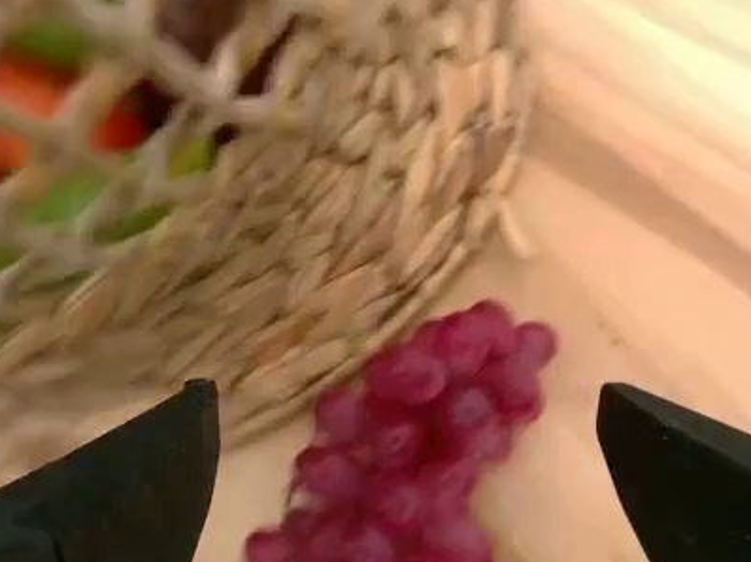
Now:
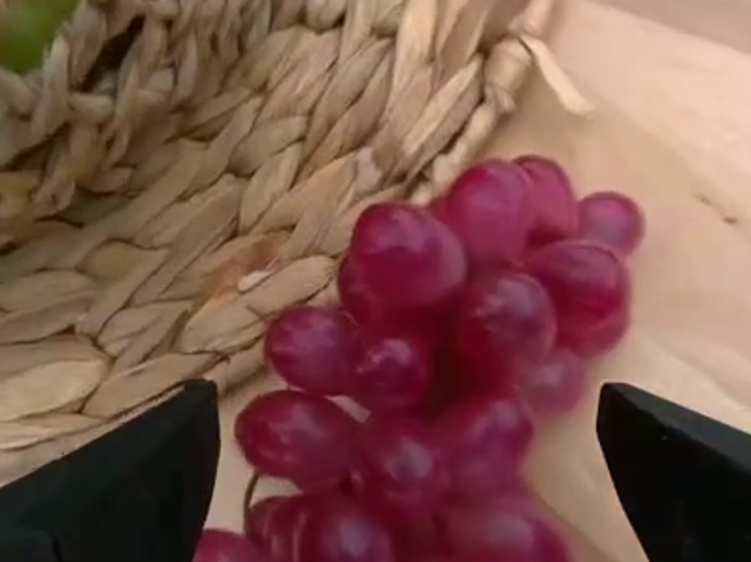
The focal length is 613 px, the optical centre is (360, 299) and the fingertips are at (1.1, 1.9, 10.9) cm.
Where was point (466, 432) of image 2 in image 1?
[436, 481]
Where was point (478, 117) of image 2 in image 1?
[457, 250]
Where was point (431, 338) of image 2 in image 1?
[420, 424]
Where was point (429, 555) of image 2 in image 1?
[413, 553]
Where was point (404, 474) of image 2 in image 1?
[401, 505]
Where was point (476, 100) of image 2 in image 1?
[456, 237]
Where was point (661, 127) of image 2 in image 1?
[578, 271]
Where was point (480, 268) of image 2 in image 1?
[455, 380]
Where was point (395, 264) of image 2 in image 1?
[406, 381]
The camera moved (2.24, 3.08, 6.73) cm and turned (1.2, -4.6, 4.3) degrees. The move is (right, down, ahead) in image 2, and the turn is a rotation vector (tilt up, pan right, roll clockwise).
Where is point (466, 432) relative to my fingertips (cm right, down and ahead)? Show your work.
In image 1: (436, 481)
Lens distortion: small
Without the rotation = (436, 481) rotated by (-1.2, 4.6, -4.3) degrees = (501, 490)
Parallax in y = 490 - 432 = 58 px
Pixels from centre = 490 - 299 = 191 px
Depth = (focal length * move down - pixels from centre * move ahead) / parallax = (613 * 3.08 - 191 * 6.73) / 58 = (1888.04 - 1285.43) / 58 = 602.61 / 58 = 10.4 cm
Right of the camera = (x - centre x) * depth / focal length = (466 - 360) * 10.4 / 613 = 1.8 cm
Down from the camera = (y - centre y) * depth / focal length = (432 - 299) * 10.4 / 613 = 2.3 cm
Offset = (right, down, depth) - fingertips = (1.8, 2.3, 10.4) - (1.1, 1.9, 10.9) = (0.7, 0.4, -0.5) cm
Between the fingers? yes
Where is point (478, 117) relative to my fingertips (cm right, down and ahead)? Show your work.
In image 1: (457, 250)
Lens distortion: small
Without the rotation = (457, 250) rotated by (-1.2, 4.6, -4.3) degrees = (504, 253)
Parallax in y = 253 - 117 = 136 px
Pixels from centre = 253 - 299 = -46 px
Depth = (focal length * move down - pixels from centre * move ahead) / parallax = (613 * 3.08 - (-46) * 6.73) / 136 = (1888.04 - (-309.58)) / 136 = 2197.62 / 136 = 16.2 cm
Right of the camera = (x - centre x) * depth / focal length = (478 - 360) * 16.2 / 613 = 3.1 cm
Down from the camera = (y - centre y) * depth / focal length = (117 - 299) * 16.2 / 613 = -4.8 cm
Offset = (right, down, depth) - fingertips = (3.1, -4.8, 16.2) - (1.1, 1.9, 10.9) = (2.0, -6.7, 5.3) cm
Between the fingers? no
